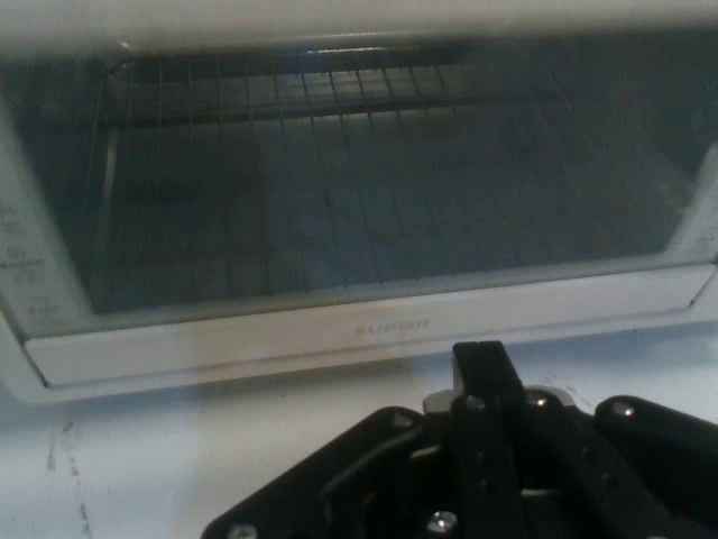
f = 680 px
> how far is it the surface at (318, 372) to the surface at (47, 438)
17 cm.
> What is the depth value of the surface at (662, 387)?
44 cm.
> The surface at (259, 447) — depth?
41 cm.
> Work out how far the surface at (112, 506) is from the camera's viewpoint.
38 cm.
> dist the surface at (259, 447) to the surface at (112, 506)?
9 cm.
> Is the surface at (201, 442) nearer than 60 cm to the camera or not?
Yes.
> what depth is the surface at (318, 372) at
44 cm.
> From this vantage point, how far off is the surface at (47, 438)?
41 cm.
